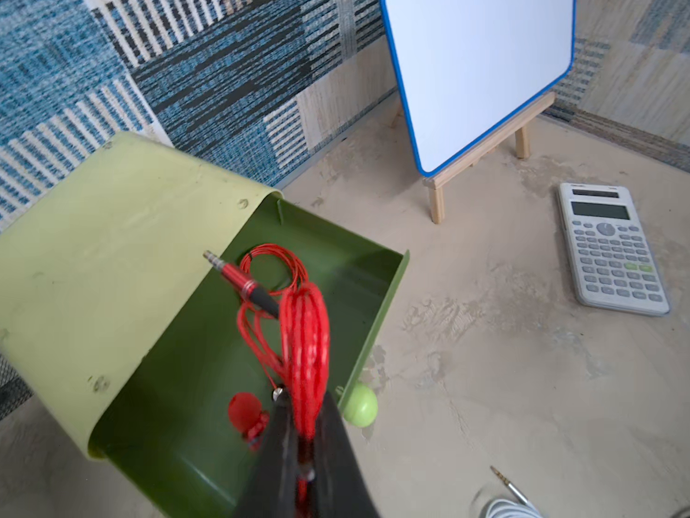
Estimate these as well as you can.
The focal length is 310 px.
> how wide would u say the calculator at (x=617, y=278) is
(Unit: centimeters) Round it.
9 centimeters
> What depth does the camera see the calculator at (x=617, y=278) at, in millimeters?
358 millimeters
